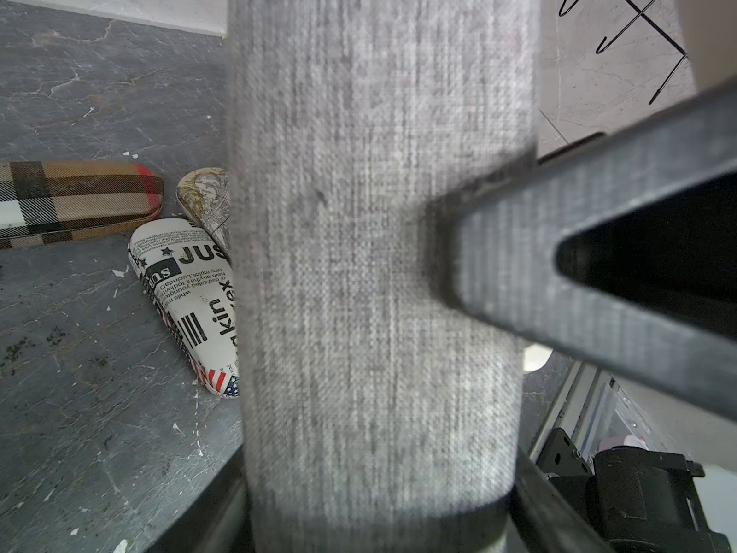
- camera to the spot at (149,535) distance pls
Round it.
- 21 cm.
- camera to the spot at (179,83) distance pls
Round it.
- 39 cm.
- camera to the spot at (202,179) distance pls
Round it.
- 31 cm.
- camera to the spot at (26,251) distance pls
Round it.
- 25 cm.
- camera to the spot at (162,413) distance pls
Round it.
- 24 cm.
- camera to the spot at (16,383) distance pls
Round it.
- 21 cm.
